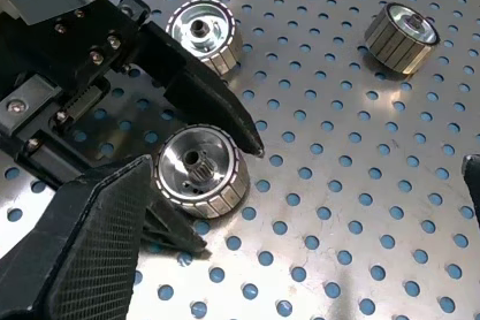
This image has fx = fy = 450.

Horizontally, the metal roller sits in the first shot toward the right.
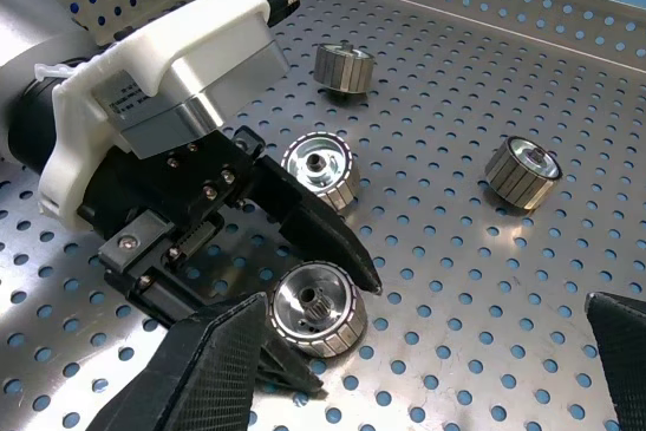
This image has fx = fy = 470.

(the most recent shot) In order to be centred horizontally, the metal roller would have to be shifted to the left.
